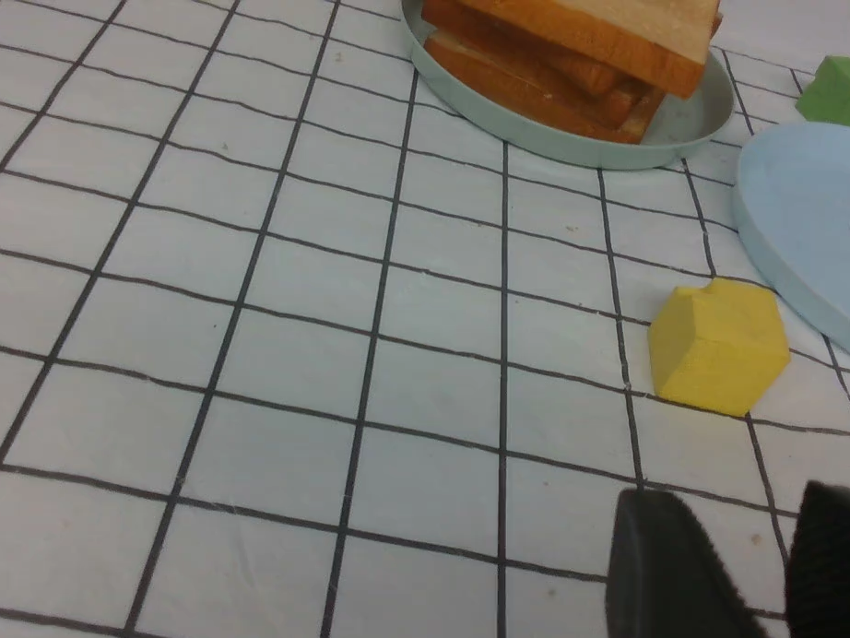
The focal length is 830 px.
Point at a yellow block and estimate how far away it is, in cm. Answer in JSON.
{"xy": [716, 345], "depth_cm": 29.4}
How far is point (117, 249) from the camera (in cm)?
30.1
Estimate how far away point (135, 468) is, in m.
0.240
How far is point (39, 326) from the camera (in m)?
0.267
